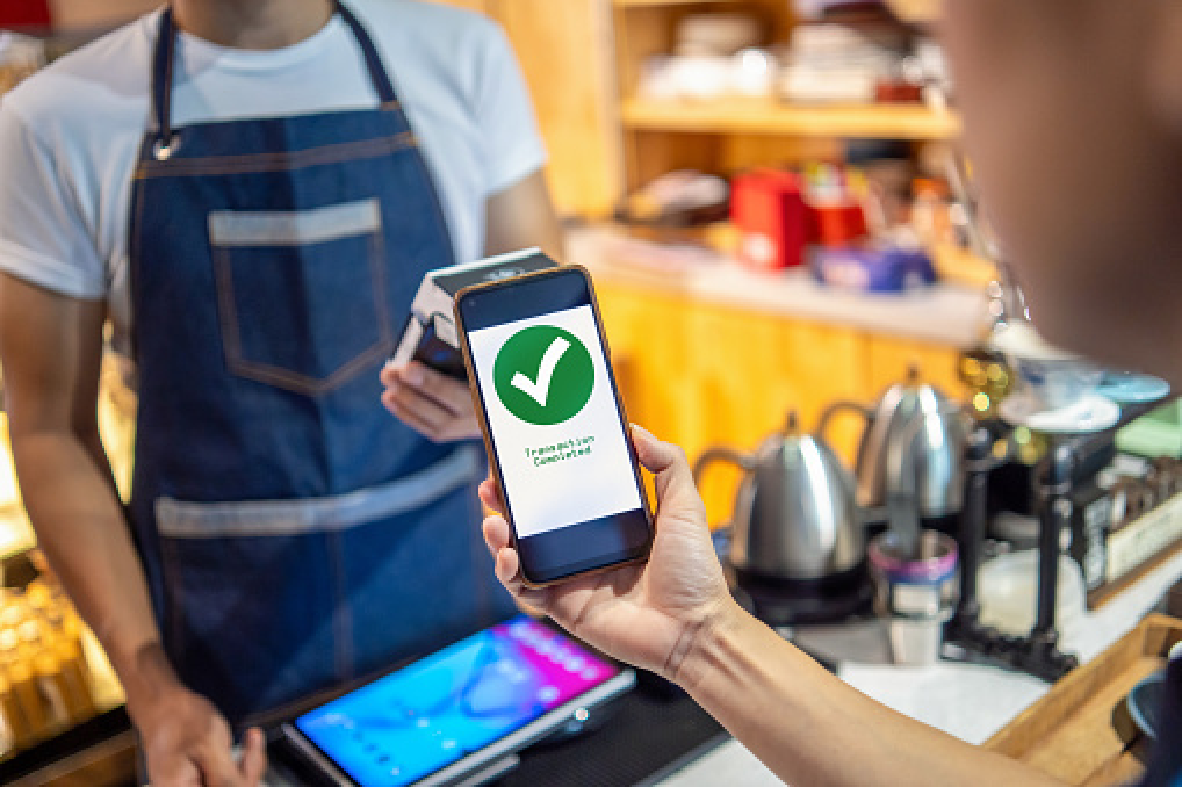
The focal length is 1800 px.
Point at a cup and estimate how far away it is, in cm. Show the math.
Pixel: (916, 593)
Opposite edges: (918, 662), (920, 535)
Span in pixels = √((920 - 918)² + (662 - 535)²) = 127 px
Actual span ≈ 12.8 cm
Depth = focal length · actual span / span in pixels = 1800 · 12.8 / 127 = 181.4 cm
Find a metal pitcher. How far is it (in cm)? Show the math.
Pixel: (793, 509)
Opposite edges: (758, 449), (830, 576)
Span in pixels = √((830 - 758)² + (576 - 449)²) = 146 px
Actual span ≈ 15.1 cm
Depth = focal length · actual span / span in pixels = 1800 · 15.1 / 146 = 186.2 cm
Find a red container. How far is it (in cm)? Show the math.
Pixel: (769, 219)
Opposite edges: (760, 170), (779, 268)
Span in pixels = √((779 - 760)² + (268 - 170)²) = 100 px
Actual span ≈ 18.0 cm
Depth = focal length · actual span / span in pixels = 1800 · 18.0 / 100 = 324.0 cm
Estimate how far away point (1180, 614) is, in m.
1.794
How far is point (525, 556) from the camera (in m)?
1.553
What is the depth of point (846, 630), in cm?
185.5
